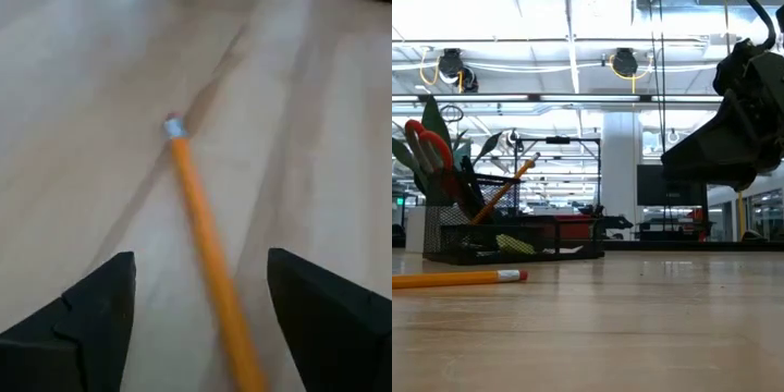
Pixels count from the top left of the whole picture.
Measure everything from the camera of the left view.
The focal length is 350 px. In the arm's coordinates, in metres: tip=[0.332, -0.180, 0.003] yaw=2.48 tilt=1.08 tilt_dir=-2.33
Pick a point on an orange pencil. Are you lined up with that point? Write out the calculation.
Orange pencil: pixel (208, 250)
Going straight down, the gripper lands at: (188, 284)
Offset right in the picture ≈ 0.009 m
Offset up in the picture ≈ 0.013 m
Picture right, in the arm's axes = (cos(yaw), sin(yaw)) = (cos(2.48), sin(2.48)) = (-0.789, 0.614)
Picture up, in the arm's axes = (-sin(yaw), cos(yaw)) = (-0.614, -0.789)
Move = offset right · picture right + offset up · picture up = 0.009 · (-0.789, 0.614) + 0.013 · (-0.614, -0.789) = (-0.015, -0.005) m
Goal = tip + move = (0.332, -0.180) + (-0.015, -0.005) = (0.317, -0.185) m
Distance to move = √((-0.015)² + (-0.005)²) = 0.016 m
Lined up (within 0.02 m)? 0.016 < 0.02, so yes
